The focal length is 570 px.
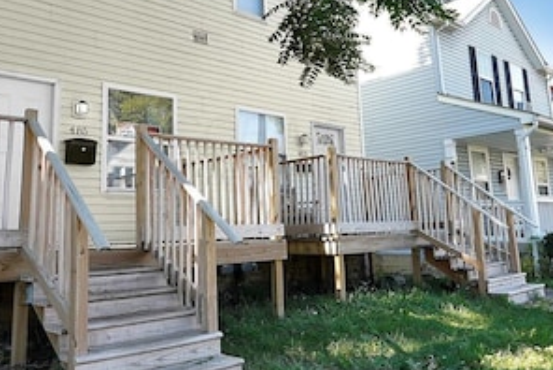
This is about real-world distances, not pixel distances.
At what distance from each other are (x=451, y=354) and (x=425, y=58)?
11.6m

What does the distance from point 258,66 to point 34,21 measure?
3858 mm

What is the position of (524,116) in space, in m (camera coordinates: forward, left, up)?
(13.61, -5.85, 1.66)

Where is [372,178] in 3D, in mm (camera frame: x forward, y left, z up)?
(8373, -1394, 124)

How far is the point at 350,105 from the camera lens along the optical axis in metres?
11.3

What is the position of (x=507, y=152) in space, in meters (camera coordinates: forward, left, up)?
(17.37, -6.93, 1.05)

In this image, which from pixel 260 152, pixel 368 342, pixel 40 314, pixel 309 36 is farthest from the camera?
pixel 309 36

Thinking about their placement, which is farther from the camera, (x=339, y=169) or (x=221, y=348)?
(x=339, y=169)

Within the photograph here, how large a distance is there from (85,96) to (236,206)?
8.58 ft

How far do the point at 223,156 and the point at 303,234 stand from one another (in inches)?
77.7

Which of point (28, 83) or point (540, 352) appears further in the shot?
point (28, 83)

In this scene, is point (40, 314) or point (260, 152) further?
point (260, 152)

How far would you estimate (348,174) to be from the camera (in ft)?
26.4

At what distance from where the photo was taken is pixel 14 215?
6.55m

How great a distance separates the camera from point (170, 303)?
16.9 ft

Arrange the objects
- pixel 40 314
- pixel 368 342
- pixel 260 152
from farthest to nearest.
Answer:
pixel 260 152
pixel 368 342
pixel 40 314

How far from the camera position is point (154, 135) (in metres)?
5.94

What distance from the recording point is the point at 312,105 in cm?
1055

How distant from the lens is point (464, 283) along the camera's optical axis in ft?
28.9

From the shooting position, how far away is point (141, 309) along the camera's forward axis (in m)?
4.94

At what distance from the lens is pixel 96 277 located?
5.06 m

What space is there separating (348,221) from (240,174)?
1974 millimetres

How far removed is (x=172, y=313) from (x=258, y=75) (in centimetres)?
563
